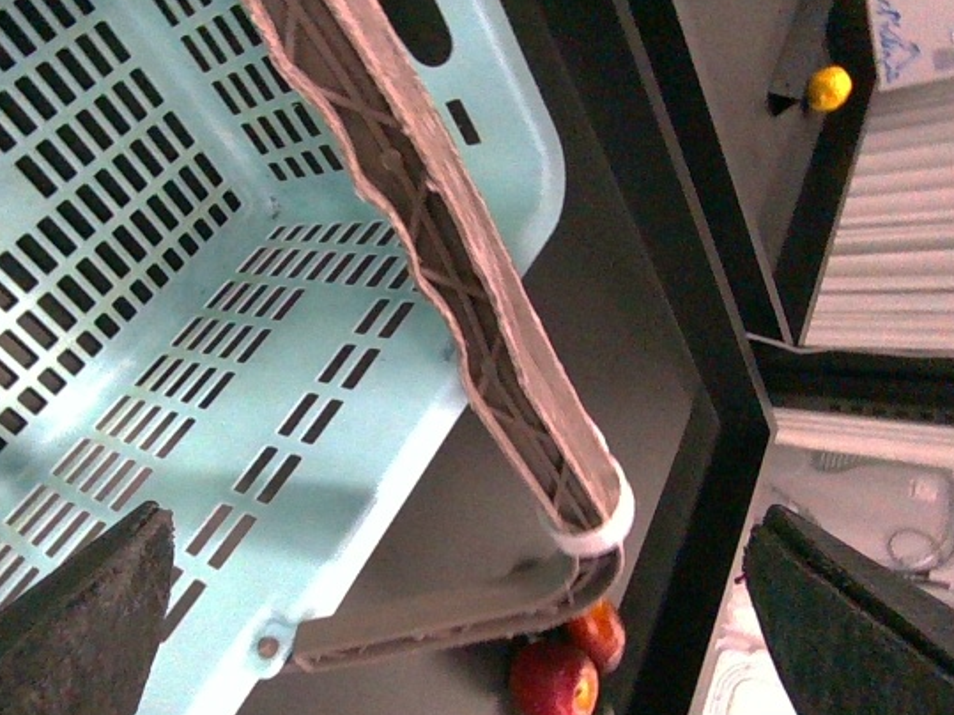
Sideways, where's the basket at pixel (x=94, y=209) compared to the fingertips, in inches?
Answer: 7 in to the left
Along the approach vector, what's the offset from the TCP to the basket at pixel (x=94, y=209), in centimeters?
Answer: 30 cm
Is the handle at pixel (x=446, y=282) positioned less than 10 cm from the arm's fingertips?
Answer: yes
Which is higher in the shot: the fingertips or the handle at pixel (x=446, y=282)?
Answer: the handle at pixel (x=446, y=282)
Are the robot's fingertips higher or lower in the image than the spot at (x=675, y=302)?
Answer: lower
